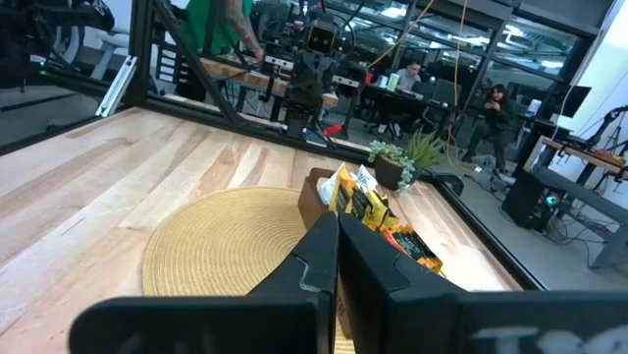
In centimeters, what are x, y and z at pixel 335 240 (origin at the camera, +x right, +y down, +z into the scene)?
(0.6, 1.7, 8.3)

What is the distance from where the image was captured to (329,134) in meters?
0.805

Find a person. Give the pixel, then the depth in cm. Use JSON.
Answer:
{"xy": [497, 106], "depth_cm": 353.2}

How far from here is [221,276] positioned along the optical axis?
307 millimetres

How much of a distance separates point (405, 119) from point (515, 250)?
6.272 feet

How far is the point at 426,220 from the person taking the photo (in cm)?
57.2

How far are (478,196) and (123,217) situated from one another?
381.2cm

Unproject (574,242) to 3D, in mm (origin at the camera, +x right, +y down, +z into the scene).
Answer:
(2531, 642, 3046)

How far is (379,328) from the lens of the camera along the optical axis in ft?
0.216

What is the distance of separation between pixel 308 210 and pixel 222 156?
0.233 metres

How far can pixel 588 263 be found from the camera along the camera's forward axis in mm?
2698

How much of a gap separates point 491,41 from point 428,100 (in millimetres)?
1062

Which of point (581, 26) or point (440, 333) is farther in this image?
point (581, 26)

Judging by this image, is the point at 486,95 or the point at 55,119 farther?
the point at 486,95

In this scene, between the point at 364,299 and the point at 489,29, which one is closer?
the point at 364,299

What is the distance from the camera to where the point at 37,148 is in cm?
43.7

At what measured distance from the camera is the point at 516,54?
386.9cm

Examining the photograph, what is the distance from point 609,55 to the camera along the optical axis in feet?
11.497
